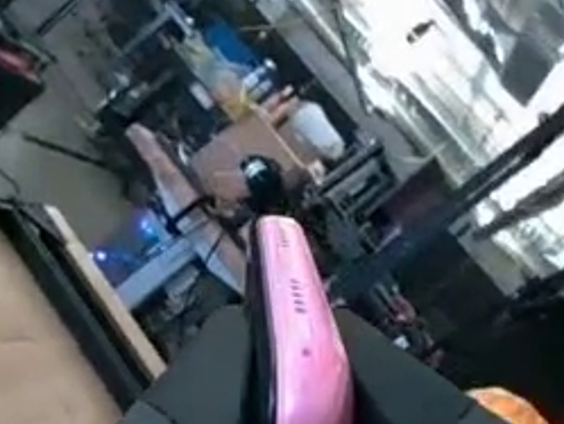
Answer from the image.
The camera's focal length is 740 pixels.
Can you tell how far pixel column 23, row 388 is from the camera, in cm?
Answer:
55.5 cm
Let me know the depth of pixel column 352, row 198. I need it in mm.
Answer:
3494 mm
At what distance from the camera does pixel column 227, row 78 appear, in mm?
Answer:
4542 mm
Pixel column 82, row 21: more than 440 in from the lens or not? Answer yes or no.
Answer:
no
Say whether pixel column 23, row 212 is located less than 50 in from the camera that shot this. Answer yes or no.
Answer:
yes
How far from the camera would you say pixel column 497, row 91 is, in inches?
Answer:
200.8 in
